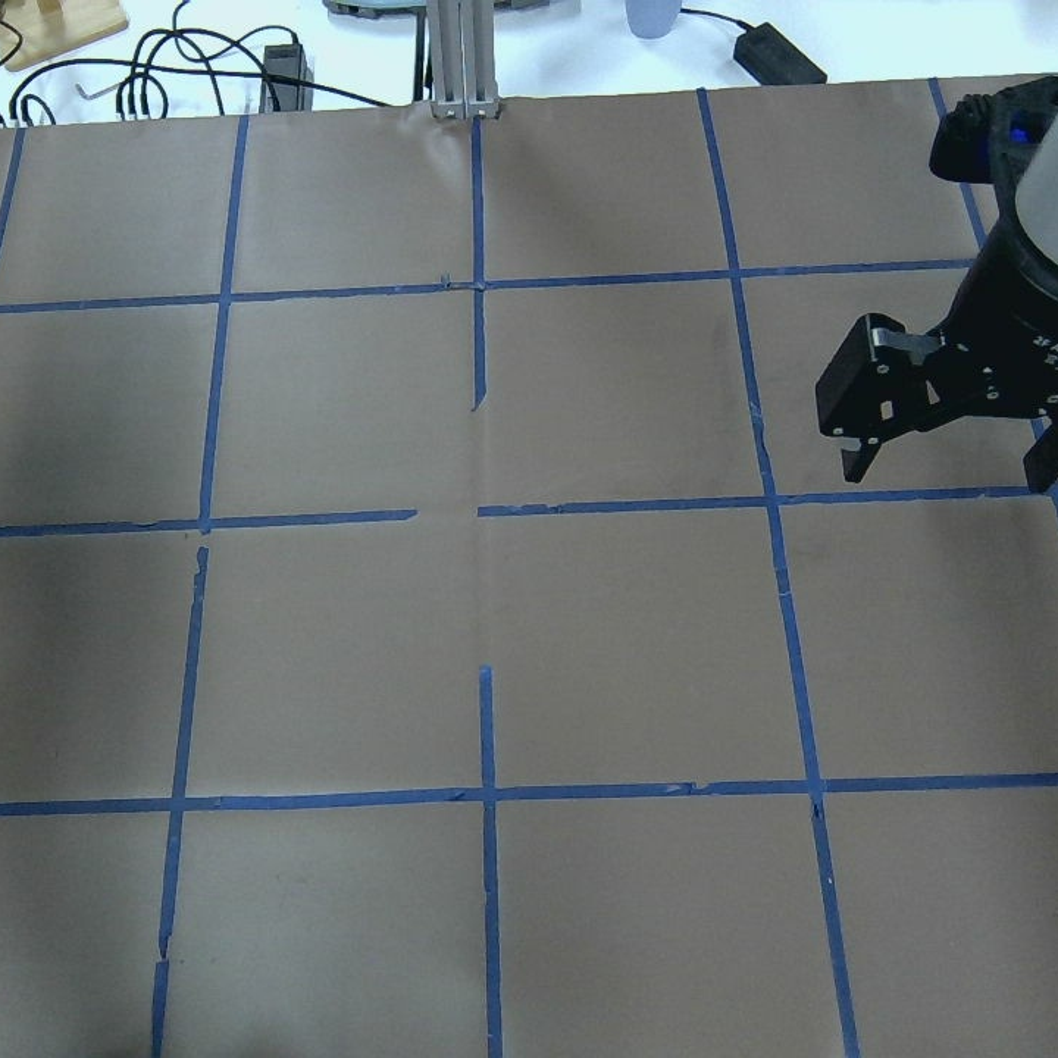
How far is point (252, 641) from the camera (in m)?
0.847
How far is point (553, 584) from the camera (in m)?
0.855
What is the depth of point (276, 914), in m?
0.759
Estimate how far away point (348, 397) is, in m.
0.940
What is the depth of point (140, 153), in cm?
108.3
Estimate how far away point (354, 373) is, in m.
0.949
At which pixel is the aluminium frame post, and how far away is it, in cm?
(463, 33), 97.3 cm
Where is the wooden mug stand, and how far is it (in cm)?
(44, 27), 126.0 cm
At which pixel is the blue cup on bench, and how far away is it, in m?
(650, 19), 1.190 m
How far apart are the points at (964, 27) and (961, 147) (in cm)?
95.1
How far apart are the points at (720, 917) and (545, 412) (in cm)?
43.9
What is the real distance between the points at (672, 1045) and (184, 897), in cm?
36.6
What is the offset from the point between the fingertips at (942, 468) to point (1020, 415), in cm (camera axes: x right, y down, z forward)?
0.5, -2.0, -6.4
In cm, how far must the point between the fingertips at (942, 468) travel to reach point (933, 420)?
7.3
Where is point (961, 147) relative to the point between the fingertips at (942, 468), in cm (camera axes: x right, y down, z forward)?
-3.7, -12.9, -9.7
